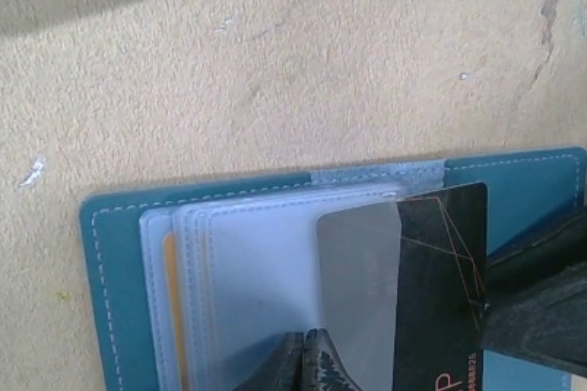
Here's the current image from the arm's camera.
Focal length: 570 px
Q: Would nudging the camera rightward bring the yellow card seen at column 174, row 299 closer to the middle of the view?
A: No
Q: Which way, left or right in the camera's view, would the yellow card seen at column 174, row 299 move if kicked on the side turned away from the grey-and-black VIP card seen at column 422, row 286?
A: Right
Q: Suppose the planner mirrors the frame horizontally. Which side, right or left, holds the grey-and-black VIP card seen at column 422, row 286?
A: Left
